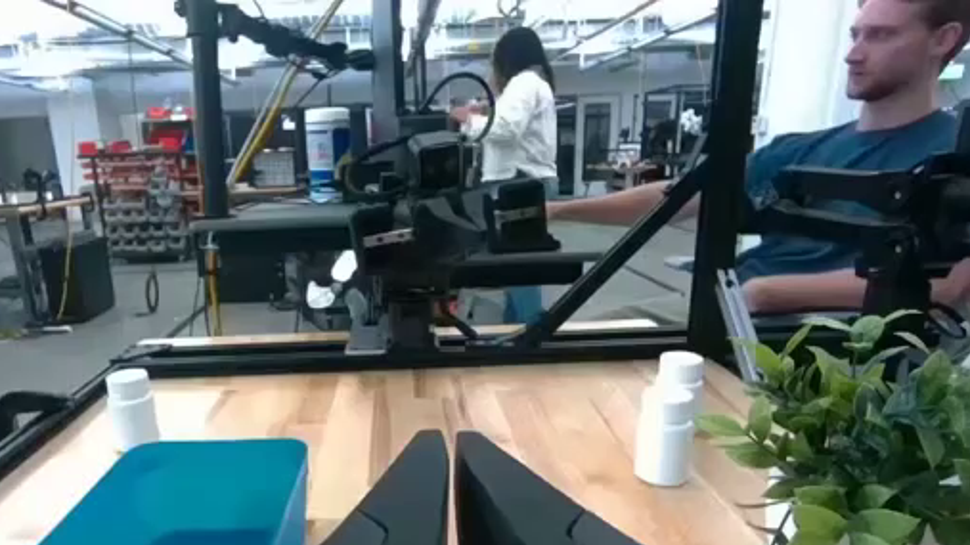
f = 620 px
**What lateral correction lines the TCP up with the teal basket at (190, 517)?**
6.4 inches to the left.

**Is the bottle at (666, 408) less than 40 inches away from the gripper tips or not?**
Yes.

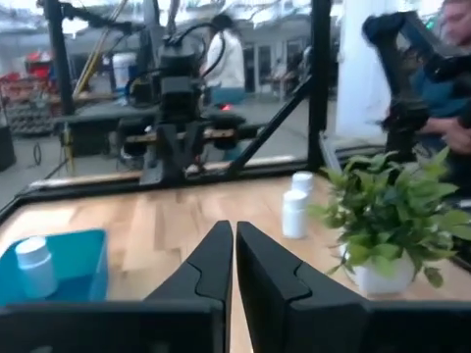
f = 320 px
**What lateral correction lines the TCP up with the bottle at (39, 282)?**
8.8 inches to the left.

**Is the teal basket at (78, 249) less than 24 inches away from the gripper tips or not?**
Yes.

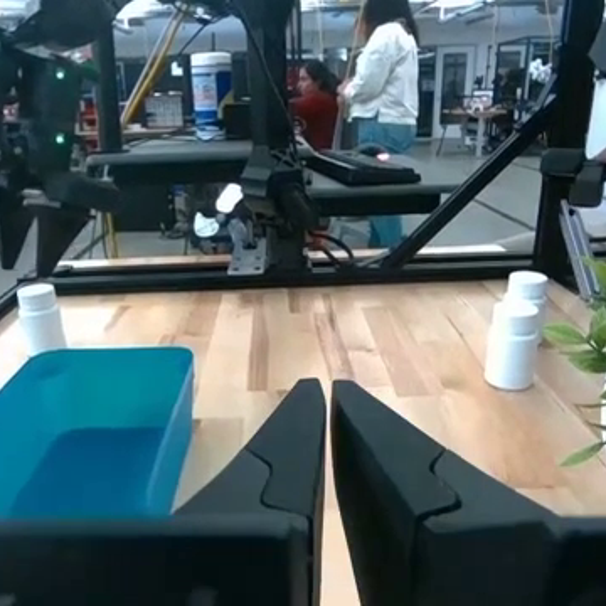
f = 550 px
**What lateral correction lines the TCP up with the teal basket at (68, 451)?**
7.0 inches to the left.

**Is the bottle at (514, 325) less than 9.2 inches away from the gripper tips or not?**
No.

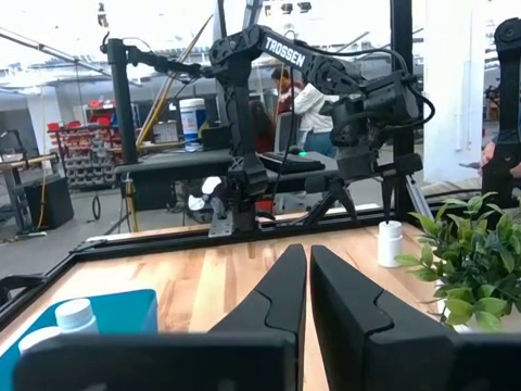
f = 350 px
**What lateral correction lines the TCP up with the bottle at (75, 318)?**
9.1 inches to the left.

